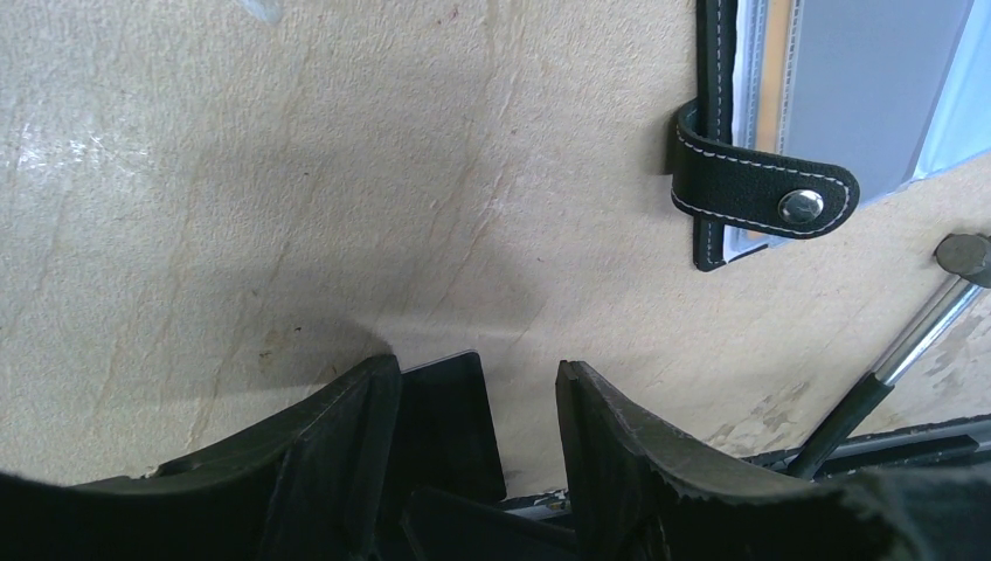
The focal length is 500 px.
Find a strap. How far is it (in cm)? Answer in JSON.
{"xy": [734, 181], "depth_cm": 12.3}
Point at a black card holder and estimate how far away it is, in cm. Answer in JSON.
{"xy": [778, 195], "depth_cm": 12.1}
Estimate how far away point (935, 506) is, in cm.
3.2
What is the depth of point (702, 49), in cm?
12.4
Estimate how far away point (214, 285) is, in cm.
11.8
